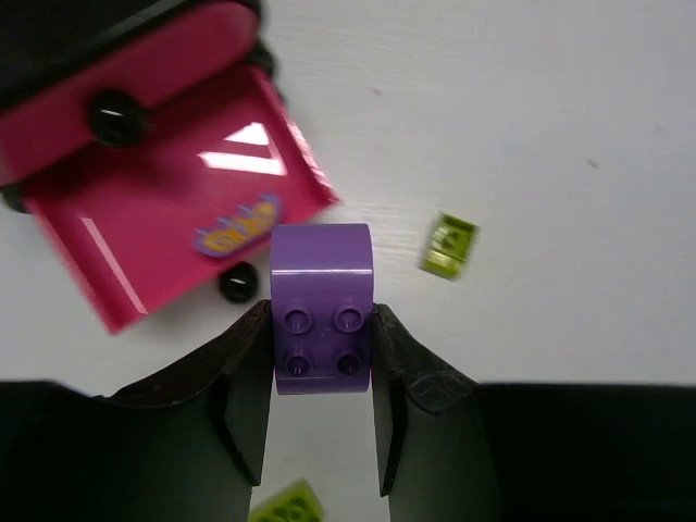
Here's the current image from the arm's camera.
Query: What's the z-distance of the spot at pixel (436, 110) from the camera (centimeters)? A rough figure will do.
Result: Looks like 39 centimeters.
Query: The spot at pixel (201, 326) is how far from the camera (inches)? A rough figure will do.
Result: I'd estimate 14 inches.
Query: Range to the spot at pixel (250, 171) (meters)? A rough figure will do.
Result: The camera is 0.32 meters from the spot at pixel (250, 171).
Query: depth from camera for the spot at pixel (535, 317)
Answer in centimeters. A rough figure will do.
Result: Close to 38 centimeters.
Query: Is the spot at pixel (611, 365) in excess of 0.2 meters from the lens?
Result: yes
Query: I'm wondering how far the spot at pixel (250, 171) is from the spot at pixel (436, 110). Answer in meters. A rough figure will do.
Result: Around 0.18 meters.
